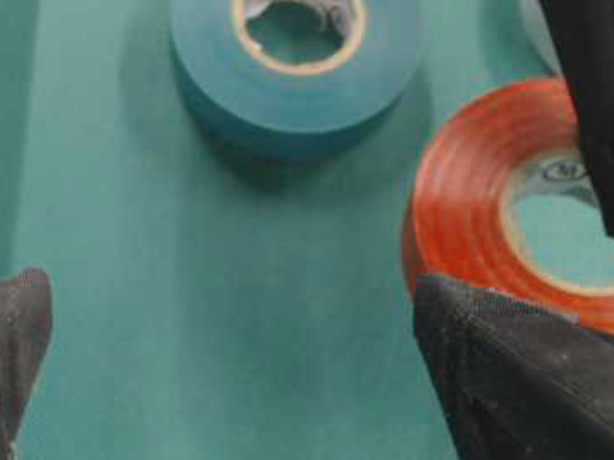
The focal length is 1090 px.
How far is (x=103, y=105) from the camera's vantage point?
0.30 m

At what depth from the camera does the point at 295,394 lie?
0.28 m

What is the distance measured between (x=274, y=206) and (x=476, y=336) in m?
0.16

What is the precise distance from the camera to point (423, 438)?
0.28 meters

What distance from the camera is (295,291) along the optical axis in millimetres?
288

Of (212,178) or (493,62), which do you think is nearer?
(212,178)

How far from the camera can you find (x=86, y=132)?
0.29 meters

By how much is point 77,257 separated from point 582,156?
0.418 ft

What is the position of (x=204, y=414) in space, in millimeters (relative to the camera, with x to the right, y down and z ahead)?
(-26, 47, 273)

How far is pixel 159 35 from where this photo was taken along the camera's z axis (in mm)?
308

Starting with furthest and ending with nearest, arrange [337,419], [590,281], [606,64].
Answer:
[590,281], [337,419], [606,64]

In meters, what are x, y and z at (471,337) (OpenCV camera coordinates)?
(0.021, 0.014, 0.139)

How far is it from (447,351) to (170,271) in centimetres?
14.3

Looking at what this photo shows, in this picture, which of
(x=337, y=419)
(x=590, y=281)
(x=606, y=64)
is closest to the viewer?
(x=606, y=64)

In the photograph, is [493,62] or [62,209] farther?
[493,62]

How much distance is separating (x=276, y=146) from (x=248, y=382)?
0.209 ft

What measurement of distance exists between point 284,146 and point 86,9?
7.1 centimetres

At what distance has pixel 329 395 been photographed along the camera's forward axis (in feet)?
0.92

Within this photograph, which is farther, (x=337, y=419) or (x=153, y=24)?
(x=153, y=24)

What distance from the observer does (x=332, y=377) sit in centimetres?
28.2

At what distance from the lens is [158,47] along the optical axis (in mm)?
306

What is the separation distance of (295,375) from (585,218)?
9.5 cm

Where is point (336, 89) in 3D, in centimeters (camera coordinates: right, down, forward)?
(0.8, -3.7, 29.2)
